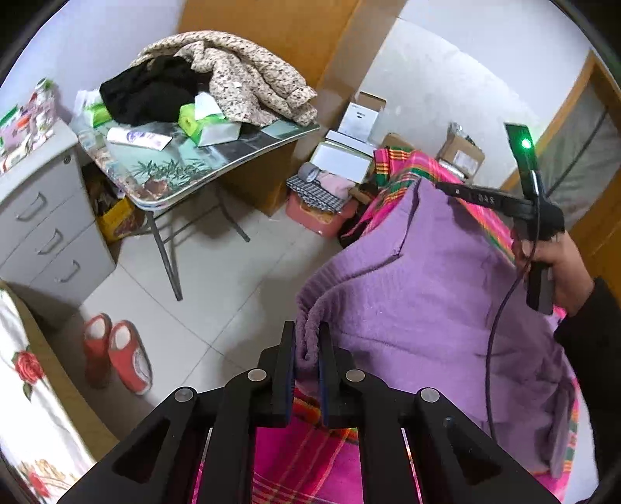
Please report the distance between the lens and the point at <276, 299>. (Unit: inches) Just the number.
36.7
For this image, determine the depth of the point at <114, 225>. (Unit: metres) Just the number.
0.676
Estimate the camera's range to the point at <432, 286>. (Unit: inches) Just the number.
7.4
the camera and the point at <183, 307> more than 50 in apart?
No
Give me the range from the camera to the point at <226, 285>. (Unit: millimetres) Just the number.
887
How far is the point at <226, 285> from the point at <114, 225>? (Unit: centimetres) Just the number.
51.8
